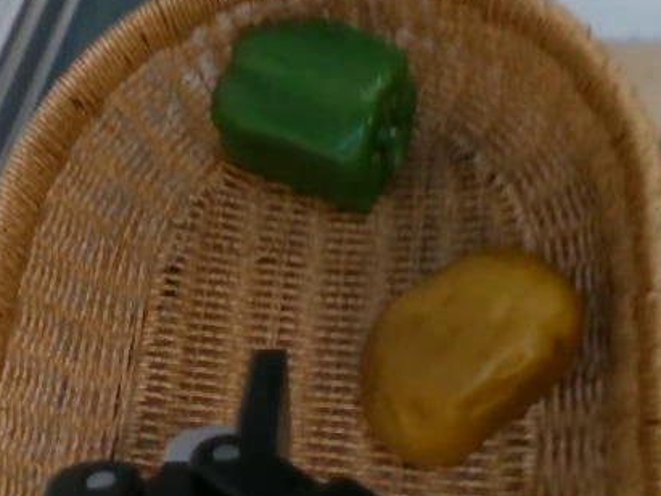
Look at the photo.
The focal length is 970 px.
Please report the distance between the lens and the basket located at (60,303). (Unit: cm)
about 41.9 centimeters
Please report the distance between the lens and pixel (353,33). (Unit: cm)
about 39.6 centimeters
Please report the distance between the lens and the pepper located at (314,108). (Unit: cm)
about 38.5 centimeters
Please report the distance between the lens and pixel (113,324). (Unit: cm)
about 43.1 centimeters
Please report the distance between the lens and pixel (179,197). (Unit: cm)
about 45.2 centimeters
